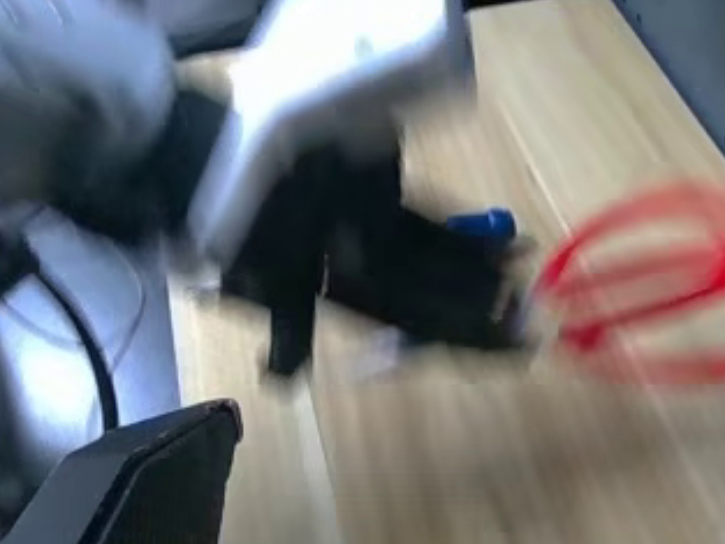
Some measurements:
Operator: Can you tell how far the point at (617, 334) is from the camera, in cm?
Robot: Maybe 38.9 centimeters.
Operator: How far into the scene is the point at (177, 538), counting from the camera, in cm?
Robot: Maybe 8.7 centimeters.
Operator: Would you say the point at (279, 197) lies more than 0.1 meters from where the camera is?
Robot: yes
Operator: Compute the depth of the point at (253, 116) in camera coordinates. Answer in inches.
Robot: I'd estimate 9.3 inches.
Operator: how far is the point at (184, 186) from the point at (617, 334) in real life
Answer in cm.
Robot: 21.5 centimeters
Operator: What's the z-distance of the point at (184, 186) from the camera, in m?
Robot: 0.250 meters from the camera.
